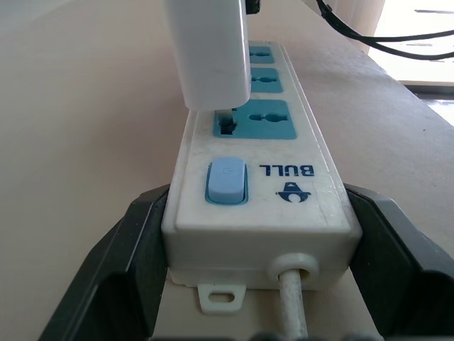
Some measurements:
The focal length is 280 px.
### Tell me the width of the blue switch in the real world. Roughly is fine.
Just about 11 mm.

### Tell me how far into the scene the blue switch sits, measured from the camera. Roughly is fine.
The blue switch sits about 83 mm away.

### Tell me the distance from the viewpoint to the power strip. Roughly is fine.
Somewhere near 81 mm.

